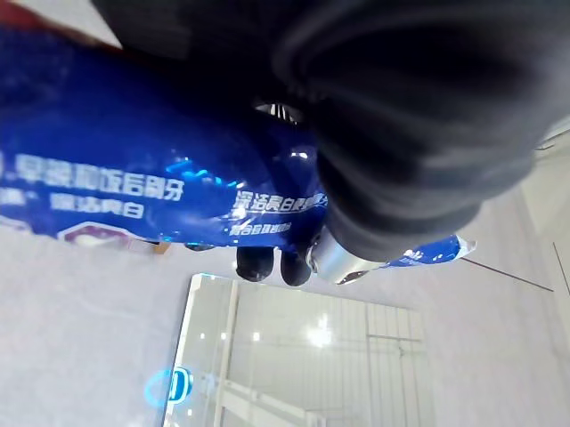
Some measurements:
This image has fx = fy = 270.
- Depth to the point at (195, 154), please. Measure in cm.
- 7.7 cm
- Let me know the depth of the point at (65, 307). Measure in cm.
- 32.5 cm
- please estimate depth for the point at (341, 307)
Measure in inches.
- 20.7 in
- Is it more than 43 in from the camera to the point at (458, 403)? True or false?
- false
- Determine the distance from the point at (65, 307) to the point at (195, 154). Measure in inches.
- 14.5 in
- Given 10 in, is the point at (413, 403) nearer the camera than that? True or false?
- false
